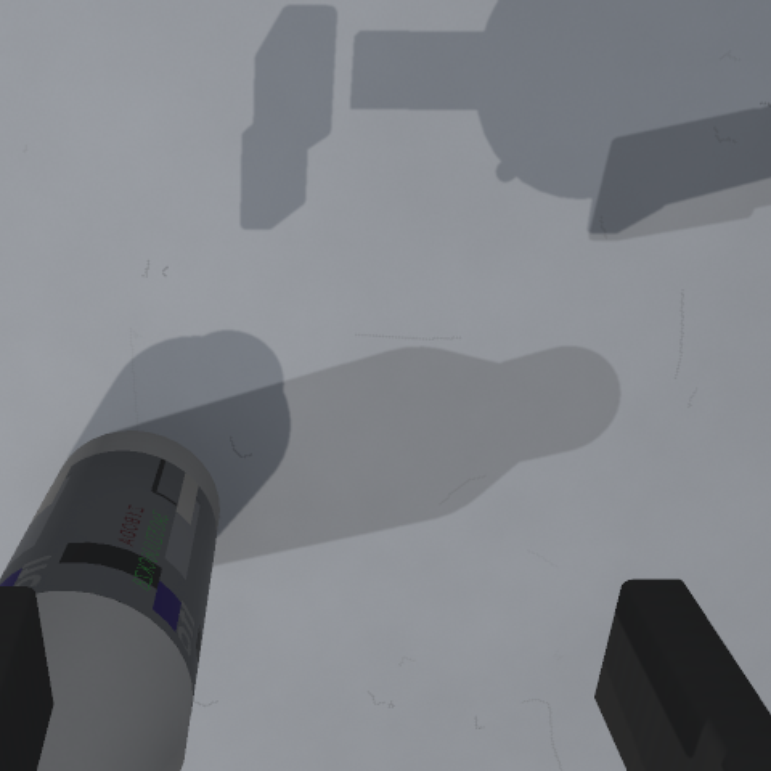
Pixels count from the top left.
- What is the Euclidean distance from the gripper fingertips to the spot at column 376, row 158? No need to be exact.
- Approximately 15 centimeters.
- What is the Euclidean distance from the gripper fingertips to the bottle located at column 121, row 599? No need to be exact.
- Approximately 8 centimeters.
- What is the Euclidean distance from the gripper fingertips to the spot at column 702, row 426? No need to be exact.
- Approximately 19 centimeters.
